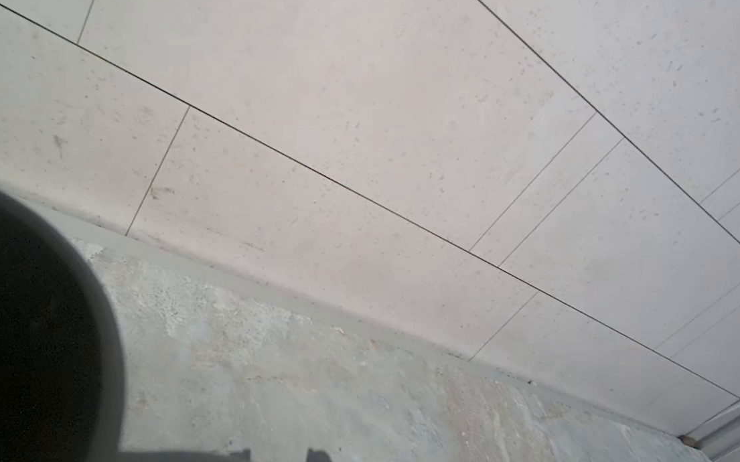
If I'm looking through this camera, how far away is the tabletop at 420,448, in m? That's 0.264 m.
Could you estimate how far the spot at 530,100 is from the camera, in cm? 30.9 cm.
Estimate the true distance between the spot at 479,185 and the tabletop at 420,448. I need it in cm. Just about 16.6 cm.
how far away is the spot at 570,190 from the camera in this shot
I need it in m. Approximately 0.370 m.
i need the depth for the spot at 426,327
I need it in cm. Roughly 39.8 cm from the viewpoint.
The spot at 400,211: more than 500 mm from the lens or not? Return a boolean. False
